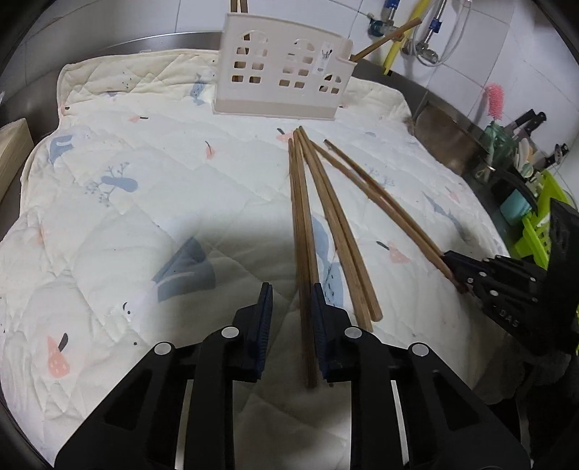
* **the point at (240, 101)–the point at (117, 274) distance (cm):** 25
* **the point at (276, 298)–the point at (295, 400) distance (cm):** 6
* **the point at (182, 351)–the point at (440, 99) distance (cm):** 72
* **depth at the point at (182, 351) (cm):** 7
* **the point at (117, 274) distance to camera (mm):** 109
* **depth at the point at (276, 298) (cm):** 13
